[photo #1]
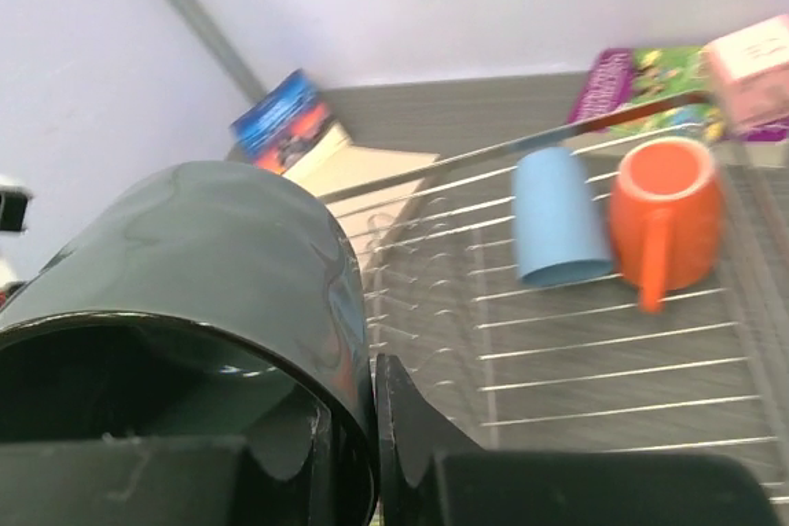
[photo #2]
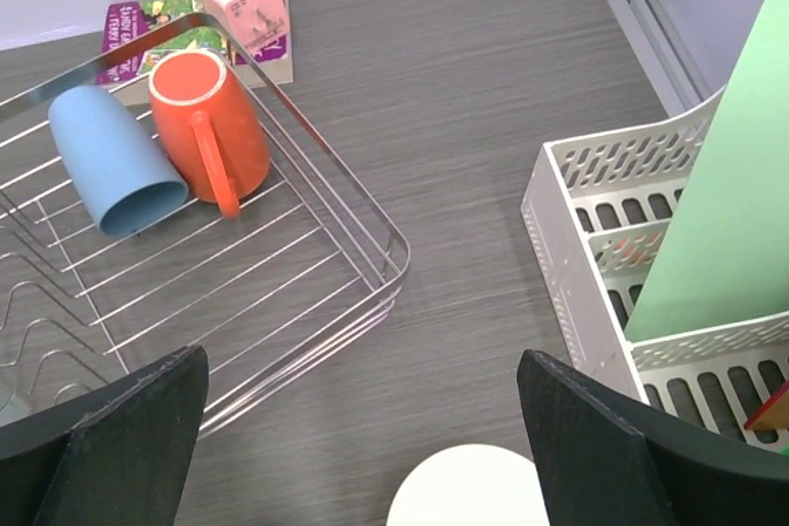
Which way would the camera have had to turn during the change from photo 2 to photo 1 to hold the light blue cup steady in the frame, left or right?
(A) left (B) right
(B) right
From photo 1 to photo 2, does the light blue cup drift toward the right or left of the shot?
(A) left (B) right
(A) left
